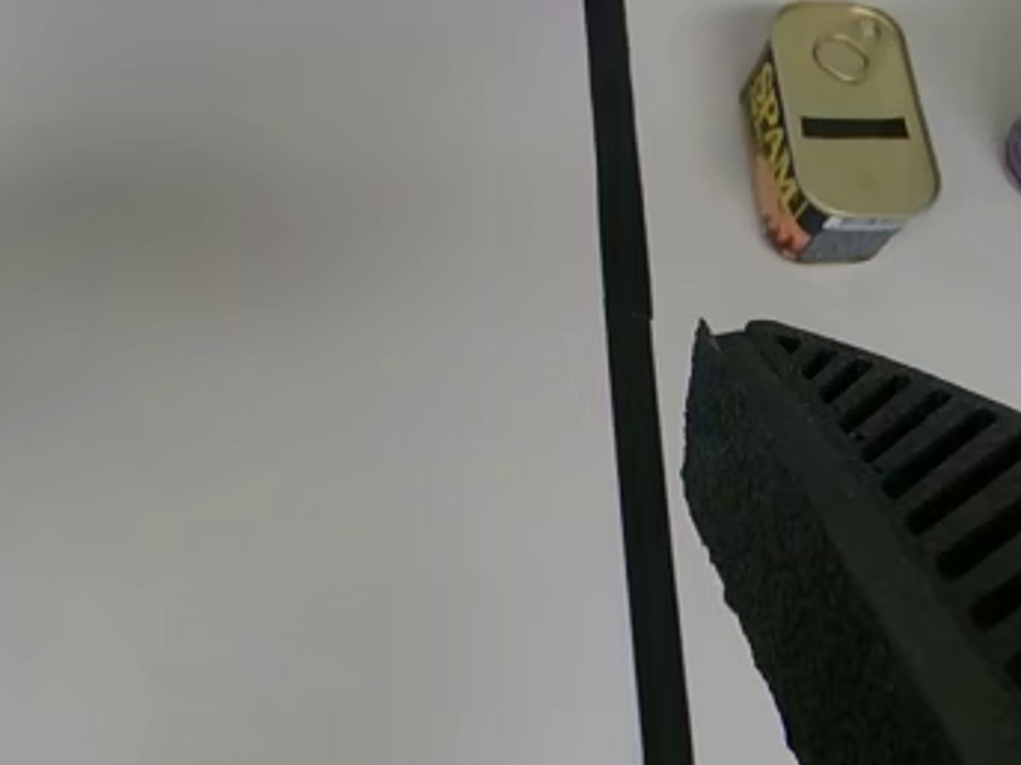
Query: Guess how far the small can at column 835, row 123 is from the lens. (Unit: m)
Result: About 0.461 m
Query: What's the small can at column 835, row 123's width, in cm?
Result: About 6.6 cm
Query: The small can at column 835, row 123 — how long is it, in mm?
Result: About 109 mm
